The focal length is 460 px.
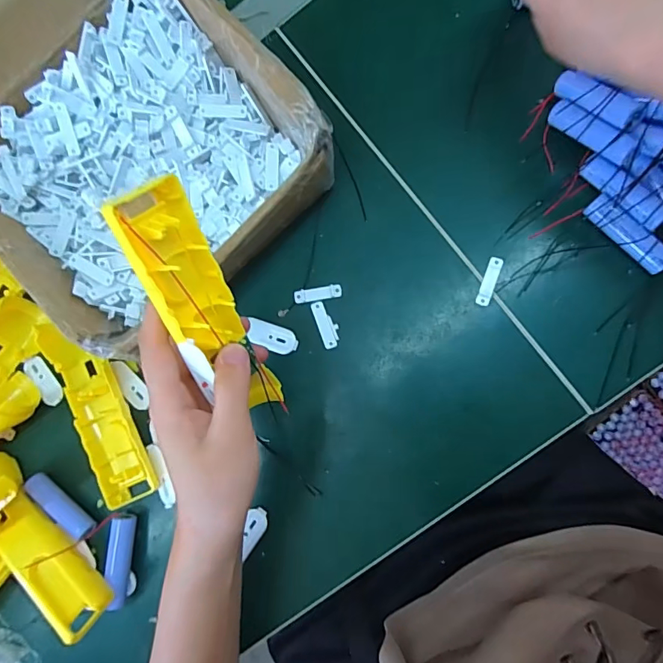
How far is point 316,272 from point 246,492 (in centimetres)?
18.2

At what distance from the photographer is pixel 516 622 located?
0.324 metres

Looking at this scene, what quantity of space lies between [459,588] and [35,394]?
15.96 inches

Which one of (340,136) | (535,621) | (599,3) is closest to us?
(599,3)

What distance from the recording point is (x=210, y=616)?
0.267 m

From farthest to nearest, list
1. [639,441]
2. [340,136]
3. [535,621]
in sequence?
[639,441], [340,136], [535,621]

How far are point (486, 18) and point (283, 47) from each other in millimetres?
165

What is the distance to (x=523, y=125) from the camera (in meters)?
0.348

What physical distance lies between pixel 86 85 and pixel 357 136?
8.08 inches

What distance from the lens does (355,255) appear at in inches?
14.24

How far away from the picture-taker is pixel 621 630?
26.5 centimetres

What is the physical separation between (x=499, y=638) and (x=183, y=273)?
1.069 ft

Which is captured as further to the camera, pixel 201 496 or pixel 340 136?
pixel 340 136

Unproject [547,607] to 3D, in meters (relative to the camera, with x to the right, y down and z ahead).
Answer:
(0.151, 0.193, 0.319)

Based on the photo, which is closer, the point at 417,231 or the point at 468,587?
the point at 417,231

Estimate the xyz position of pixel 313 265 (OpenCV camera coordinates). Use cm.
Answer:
(-1.4, -5.4, 36.8)

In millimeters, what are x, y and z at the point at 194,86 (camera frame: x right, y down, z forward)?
(-104, -186, 347)

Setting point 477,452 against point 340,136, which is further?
point 340,136

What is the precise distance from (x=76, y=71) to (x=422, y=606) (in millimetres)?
512

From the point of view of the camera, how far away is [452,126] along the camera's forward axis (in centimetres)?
35.9

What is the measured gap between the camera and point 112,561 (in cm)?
35.1

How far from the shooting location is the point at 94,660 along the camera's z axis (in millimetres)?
363

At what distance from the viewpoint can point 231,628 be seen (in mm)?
293
